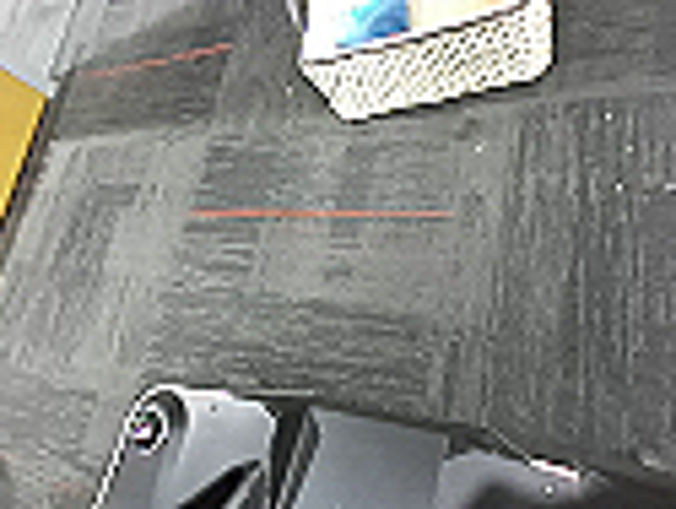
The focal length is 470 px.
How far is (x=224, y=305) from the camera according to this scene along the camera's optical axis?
0.968m

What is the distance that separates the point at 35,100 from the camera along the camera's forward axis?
1.515 meters

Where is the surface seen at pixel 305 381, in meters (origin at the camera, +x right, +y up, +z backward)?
(-0.057, -0.223, -0.826)

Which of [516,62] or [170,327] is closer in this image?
[516,62]

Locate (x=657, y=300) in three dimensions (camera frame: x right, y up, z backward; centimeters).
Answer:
(42.8, -6.2, -62.4)

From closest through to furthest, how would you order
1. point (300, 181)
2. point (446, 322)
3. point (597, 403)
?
point (597, 403), point (446, 322), point (300, 181)

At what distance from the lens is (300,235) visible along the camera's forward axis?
3.059 feet

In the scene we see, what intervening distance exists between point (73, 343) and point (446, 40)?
1.056 m

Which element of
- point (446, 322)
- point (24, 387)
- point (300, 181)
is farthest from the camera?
point (24, 387)

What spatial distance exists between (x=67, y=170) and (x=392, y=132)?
1.007 meters

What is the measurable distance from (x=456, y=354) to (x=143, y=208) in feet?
2.775

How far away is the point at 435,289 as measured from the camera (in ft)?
2.541

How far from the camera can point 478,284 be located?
744 millimetres

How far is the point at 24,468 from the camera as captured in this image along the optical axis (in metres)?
1.089

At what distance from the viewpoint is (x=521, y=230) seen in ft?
2.421

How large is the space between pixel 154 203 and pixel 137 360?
380 mm

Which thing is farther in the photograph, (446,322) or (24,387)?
(24,387)

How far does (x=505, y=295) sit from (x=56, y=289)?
1.113m

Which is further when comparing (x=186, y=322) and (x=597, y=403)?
(x=186, y=322)

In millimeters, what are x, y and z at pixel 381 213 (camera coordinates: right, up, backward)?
(79, 74, -864)

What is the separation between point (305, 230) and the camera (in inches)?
36.67

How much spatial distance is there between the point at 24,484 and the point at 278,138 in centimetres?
97.4

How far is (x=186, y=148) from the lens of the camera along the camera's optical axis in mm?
1167
